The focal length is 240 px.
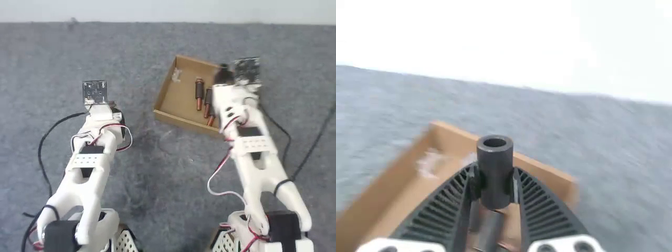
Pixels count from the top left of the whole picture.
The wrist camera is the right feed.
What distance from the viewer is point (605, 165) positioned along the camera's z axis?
275 mm

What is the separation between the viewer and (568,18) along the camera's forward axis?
0.30 meters

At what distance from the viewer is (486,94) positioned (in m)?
0.36

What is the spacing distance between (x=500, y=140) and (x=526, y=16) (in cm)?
24.9

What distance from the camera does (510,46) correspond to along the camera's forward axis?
343mm

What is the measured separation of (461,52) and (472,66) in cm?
2.7

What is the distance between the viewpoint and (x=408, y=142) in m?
0.28

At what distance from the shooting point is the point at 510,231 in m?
0.21

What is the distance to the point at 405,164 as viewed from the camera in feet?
0.76

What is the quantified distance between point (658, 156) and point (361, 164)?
1.123 ft

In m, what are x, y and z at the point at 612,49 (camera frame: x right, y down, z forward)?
(0.139, -0.105, 0.324)

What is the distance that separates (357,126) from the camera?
0.30 m

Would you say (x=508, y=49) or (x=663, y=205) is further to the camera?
(x=508, y=49)

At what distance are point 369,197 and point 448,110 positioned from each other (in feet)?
0.51

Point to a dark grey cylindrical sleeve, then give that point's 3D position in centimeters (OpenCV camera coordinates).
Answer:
(494, 158), at (-0.6, 1.4, 10.3)

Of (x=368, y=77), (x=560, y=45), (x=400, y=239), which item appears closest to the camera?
(x=400, y=239)

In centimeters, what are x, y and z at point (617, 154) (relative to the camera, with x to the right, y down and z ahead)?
(13.1, 3.4, 28.9)

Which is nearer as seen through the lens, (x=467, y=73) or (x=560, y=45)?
(x=560, y=45)
